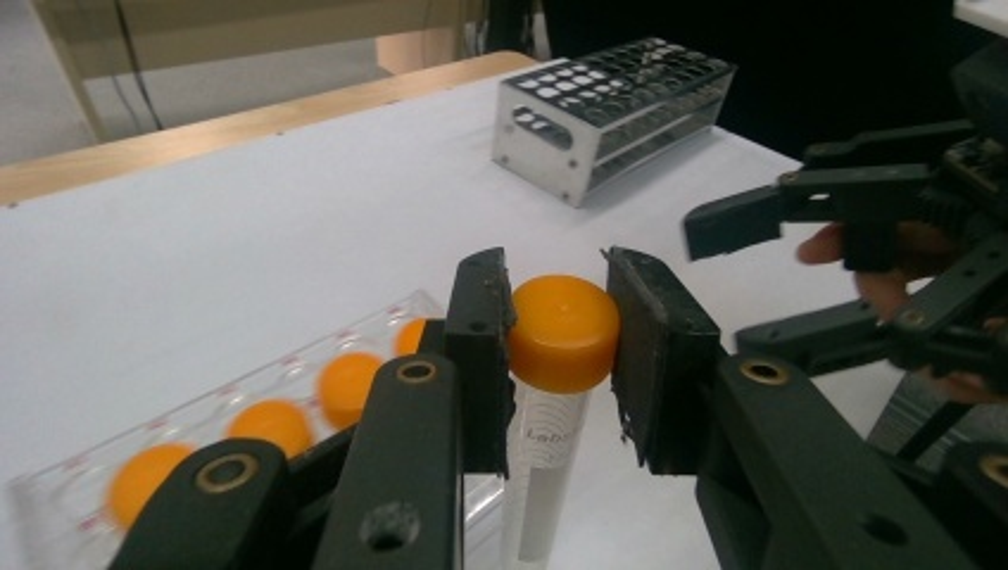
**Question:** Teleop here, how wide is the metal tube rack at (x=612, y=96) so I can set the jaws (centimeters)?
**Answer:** 11.0

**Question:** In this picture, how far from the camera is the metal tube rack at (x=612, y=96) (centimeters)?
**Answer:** 42.5

